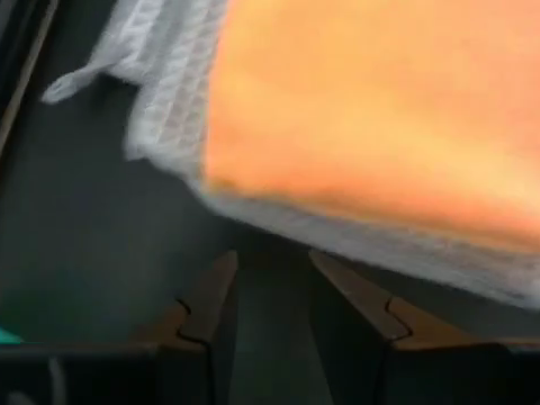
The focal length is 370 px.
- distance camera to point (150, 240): 156 mm
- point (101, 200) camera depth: 156 mm
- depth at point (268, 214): 152 mm
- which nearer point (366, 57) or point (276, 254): point (366, 57)
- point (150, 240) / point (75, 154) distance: 51 mm
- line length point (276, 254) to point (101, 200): 81 mm
